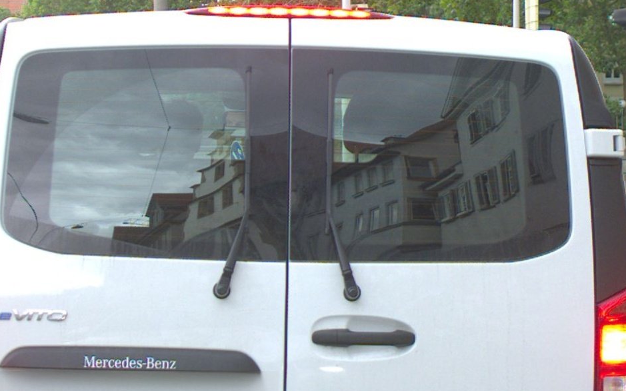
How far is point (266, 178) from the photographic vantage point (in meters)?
5.50

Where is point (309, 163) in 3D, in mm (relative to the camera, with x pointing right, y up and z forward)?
(-9, 76, 5470)

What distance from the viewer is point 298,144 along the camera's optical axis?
17.8 feet

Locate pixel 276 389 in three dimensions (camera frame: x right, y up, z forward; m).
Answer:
(-0.09, -0.46, 5.44)

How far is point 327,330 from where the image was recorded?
5438 mm

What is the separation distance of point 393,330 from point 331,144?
47 cm

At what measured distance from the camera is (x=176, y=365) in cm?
543

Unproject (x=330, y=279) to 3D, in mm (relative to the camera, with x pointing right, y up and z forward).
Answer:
(42, -199, 5445)

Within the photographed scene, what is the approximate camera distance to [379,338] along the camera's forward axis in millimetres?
5424

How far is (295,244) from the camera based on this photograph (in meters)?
5.41

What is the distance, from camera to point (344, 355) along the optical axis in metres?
5.41

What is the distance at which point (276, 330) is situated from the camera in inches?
214

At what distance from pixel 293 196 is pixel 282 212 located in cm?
9

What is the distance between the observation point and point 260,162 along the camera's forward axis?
537 cm

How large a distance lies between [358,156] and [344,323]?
0.40m
